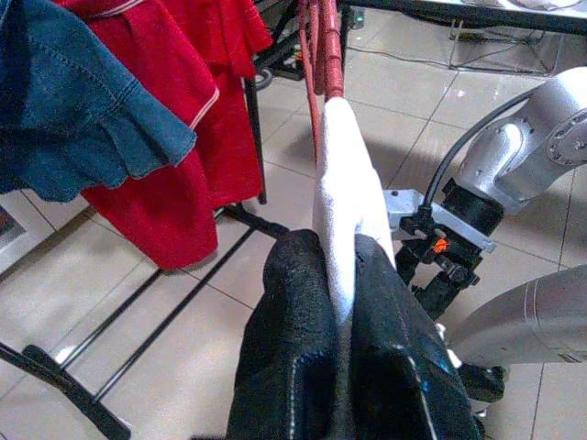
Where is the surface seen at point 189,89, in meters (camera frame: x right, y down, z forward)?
(-0.192, -0.239, 0.677)

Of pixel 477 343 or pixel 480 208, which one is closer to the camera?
pixel 480 208

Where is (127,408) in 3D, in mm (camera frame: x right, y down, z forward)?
(-404, 450, 898)

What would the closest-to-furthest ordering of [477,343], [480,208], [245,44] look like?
1. [480,208]
2. [477,343]
3. [245,44]

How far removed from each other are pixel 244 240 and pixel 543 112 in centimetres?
98.4

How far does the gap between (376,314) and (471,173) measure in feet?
0.953

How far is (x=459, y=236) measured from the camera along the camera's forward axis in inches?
12.54

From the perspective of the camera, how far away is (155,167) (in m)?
0.666

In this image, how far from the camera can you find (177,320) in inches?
40.71

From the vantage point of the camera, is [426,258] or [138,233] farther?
[138,233]

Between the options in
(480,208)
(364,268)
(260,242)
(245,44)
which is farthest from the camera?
(260,242)

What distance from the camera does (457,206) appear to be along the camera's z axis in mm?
323

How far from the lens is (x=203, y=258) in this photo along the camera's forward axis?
104.3 cm

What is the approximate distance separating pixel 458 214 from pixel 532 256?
38.51 inches

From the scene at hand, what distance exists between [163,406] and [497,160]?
0.907 meters

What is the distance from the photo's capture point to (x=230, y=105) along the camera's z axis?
0.841 meters

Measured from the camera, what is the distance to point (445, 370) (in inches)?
2.36

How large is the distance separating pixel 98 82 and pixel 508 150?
21.83 inches

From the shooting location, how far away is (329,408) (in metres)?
0.064

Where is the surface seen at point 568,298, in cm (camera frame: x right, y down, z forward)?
(29.0, 8.2, 39.6)

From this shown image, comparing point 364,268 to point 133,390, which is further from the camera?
point 133,390

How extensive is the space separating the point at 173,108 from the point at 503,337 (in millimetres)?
634

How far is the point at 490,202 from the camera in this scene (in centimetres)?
31.4
